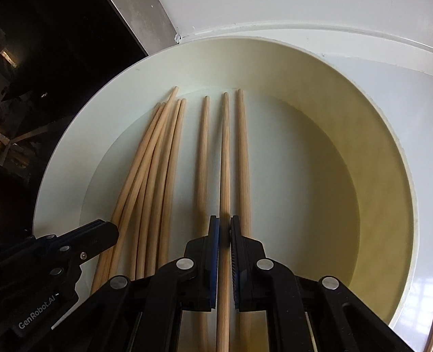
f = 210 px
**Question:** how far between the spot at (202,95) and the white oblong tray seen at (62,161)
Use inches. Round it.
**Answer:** 6 in

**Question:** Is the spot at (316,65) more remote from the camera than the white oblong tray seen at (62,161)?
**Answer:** No

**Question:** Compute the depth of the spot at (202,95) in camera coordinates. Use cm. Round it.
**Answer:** 20 cm

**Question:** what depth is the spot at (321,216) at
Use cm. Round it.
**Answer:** 13 cm

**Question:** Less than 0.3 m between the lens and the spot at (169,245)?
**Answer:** Yes

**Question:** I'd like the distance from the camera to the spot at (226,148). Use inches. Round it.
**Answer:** 6 in

